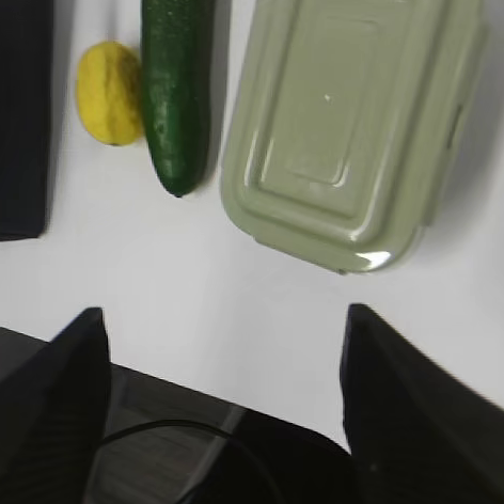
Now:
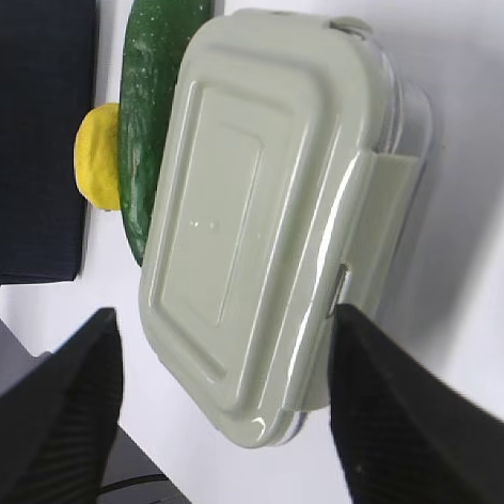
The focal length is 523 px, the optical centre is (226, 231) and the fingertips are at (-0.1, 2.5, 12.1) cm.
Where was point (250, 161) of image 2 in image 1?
[365, 42]
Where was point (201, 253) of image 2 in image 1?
[317, 124]
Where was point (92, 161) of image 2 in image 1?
[107, 92]
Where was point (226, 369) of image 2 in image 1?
[354, 212]
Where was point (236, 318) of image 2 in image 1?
[361, 169]
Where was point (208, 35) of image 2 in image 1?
out of view
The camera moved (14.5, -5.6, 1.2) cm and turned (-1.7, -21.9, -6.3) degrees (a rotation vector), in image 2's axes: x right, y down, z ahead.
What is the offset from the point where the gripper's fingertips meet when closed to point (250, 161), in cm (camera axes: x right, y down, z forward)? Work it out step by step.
Same point in image 1: (365, 42)
Lens distortion: small
Without the rotation = (365, 42) rotated by (1.7, 21.9, 6.3) degrees = (649, 14)
Disparity in x = 649 - 250 = 399 px
Pixels from centre = 649 - 226 = 423 px
Depth = (focal length * move right - pixels from centre * move ahead) / disparity = (523 * 14.5 - 423 * 1.2) / 399 = (7583.5 - 507.6) / 399 = 7075.9 / 399 = 17.7 cm
Right of the camera = (x - centre x) * depth / focal length = (250 - 226) * 17.7 / 523 = 0.8 cm
Down from the camera = (y - centre y) * depth / focal length = (161 - 231) * 17.7 / 523 = -2.4 cm
From the fingertips = (right, down, depth) - fingertips = (0.8, -2.4, 17.7) - (-0.1, 2.5, 12.1) = (0.9, -4.9, 5.6) cm
Between the fingers? no
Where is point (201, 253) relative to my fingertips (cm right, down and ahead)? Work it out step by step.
Same point in image 1: (317, 124)
Lens distortion: small
Without the rotation = (317, 124) rotated by (1.7, 21.9, 6.3) degrees = (566, 113)
Disparity in x = 566 - 201 = 365 px
Pixels from centre = 566 - 226 = 340 px
Depth = (focal length * move right - pixels from centre * move ahead) / disparity = (523 * 14.5 - 340 * 1.2) / 365 = (7583.5 - 408) / 365 = 7175.5 / 365 = 19.7 cm
Right of the camera = (x - centre x) * depth / focal length = (201 - 226) * 19.7 / 523 = -0.9 cm
Down from the camera = (y - centre y) * depth / focal length = (253 - 231) * 19.7 / 523 = 0.8 cm
From the fingertips = (right, down, depth) - fingertips = (-0.9, 0.8, 19.7) - (-0.1, 2.5, 12.1) = (-0.8, -1.7, 7.6) cm
Between the fingers? no
